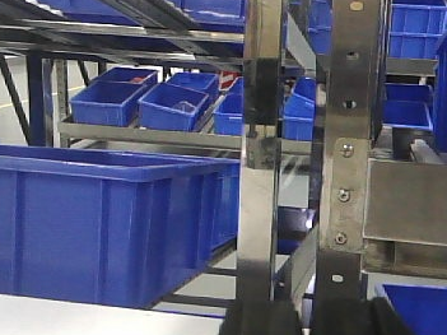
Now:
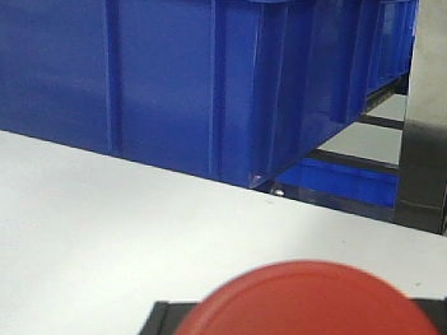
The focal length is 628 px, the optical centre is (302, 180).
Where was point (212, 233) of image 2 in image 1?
out of view
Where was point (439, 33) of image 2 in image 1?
[255, 195]
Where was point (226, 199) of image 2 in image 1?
[115, 317]
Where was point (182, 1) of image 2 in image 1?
[77, 185]
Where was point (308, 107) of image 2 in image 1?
[168, 256]
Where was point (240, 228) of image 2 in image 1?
[128, 333]
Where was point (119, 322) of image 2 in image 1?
out of view
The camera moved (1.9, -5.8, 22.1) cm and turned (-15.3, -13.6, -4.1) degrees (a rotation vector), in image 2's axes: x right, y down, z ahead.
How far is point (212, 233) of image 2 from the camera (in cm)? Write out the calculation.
Same point in image 1: out of view, so can't triangulate
Depth ~ 38.9 cm
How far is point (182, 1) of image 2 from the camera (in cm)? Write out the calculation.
Same point in image 1: (77, 185)
Lens distortion: small
Corrected for the turn = (77, 185) rotated by (15.3, 13.6, 4.1) degrees = (237, 7)
Shift in x = 237 - 182 = 55 px
Pixels from centre = 237 - 302 = -65 px
Depth = (focal length * move right - pixels from centre * move ahead) / shift = (628 * 1.9 - (-65) * 22.1) / 55 = (1193.2 - (-1436.5)) / 55 = 2629.7 / 55 = 47.8 cm
